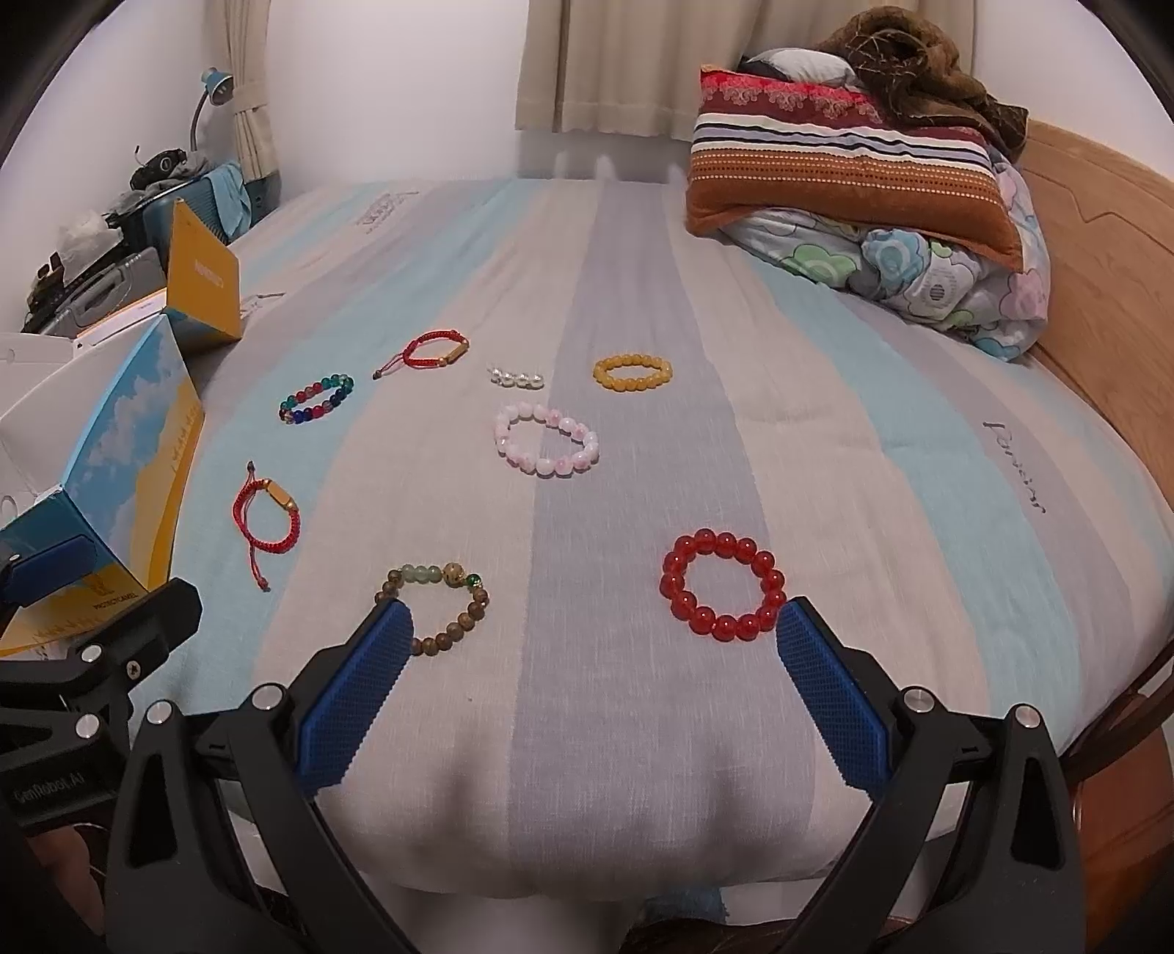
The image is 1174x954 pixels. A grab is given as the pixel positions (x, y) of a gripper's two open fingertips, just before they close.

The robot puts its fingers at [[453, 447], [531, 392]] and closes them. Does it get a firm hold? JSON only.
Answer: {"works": false, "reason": "slips"}

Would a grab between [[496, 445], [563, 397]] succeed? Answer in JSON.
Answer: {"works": false, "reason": "slips"}

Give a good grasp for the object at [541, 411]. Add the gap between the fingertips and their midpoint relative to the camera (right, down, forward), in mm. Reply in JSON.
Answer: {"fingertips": [[503, 473], [572, 415]], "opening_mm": 77, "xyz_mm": [-41, -26, 315]}

